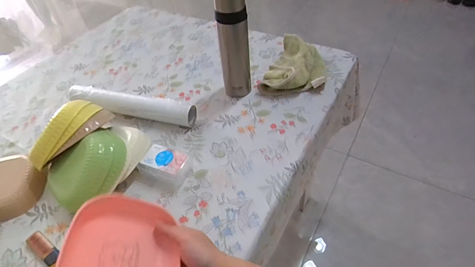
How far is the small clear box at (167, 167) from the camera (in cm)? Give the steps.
Endpoints: (145, 154), (185, 179)
Actual size ~ 8.7 cm
Apparent size = sqrt((185 - 145)**2 + (179 - 154)**2) = 47 px
Focal length ~ 290 px
Depth = focal length * actual size / apparent size = 290 * 8.7 / 47 = 53.7 cm
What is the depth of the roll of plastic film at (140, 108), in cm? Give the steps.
Endpoints: (68, 91), (196, 117)
Actual size ~ 28.8 cm
Apparent size = sqrt((196 - 68)**2 + (117 - 91)**2) = 131 px
Depth = focal length * actual size / apparent size = 290 * 28.8 / 131 = 63.8 cm
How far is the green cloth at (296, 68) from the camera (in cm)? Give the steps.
Endpoints: (262, 79), (326, 79)
Actual size ~ 15.7 cm
Apparent size = 326 - 262 = 64 px
Depth = focal length * actual size / apparent size = 290 * 15.7 / 64 = 71.1 cm
